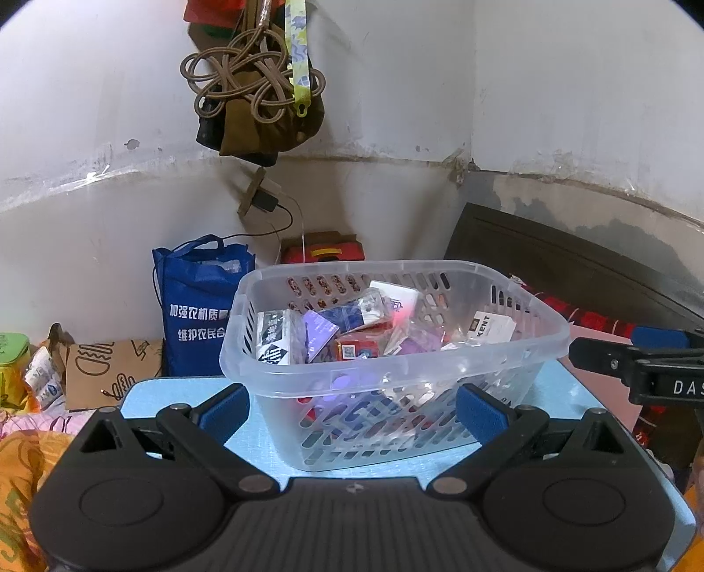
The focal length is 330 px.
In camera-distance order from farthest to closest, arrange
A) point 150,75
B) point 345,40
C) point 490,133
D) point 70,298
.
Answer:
point 490,133
point 345,40
point 70,298
point 150,75

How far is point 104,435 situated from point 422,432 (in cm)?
24.1

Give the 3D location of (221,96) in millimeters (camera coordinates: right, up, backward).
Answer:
(-255, 424, -506)

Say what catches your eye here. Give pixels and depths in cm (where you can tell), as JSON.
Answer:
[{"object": "light blue worktop", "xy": [175, 394], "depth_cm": 33.6}, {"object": "clear plastic basket", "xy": [392, 352]}]

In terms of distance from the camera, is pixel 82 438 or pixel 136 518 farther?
pixel 82 438

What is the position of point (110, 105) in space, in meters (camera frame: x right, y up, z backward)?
(-0.591, 0.510, -0.519)

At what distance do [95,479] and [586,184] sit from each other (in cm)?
120.3

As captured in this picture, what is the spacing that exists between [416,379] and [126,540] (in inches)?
7.28

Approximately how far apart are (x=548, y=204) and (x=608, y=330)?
0.488 meters

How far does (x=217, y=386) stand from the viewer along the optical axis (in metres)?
0.357

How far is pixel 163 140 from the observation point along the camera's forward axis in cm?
64.2

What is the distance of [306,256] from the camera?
96.7 cm

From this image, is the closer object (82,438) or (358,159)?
(82,438)

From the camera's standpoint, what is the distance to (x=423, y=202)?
115.2cm

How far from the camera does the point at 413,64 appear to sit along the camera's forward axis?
0.884 m

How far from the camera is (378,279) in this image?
0.368 m

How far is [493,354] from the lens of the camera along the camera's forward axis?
0.213 m

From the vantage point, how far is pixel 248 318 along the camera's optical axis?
26.6 centimetres
